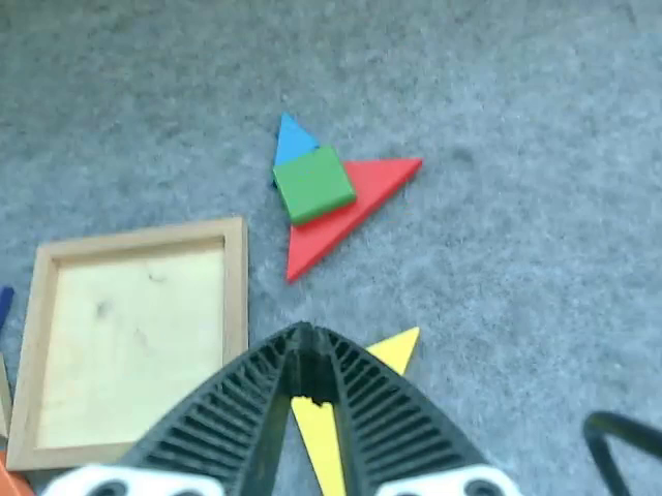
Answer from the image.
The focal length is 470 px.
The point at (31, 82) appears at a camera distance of 32 centimeters.
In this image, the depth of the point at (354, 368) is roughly 10 centimeters.
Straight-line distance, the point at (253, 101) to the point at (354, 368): 22 centimeters.
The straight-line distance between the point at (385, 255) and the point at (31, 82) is 28 centimeters.
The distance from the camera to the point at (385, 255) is 23 centimeters.
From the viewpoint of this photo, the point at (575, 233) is 22 centimeters away.
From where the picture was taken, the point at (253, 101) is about 28 centimeters away.
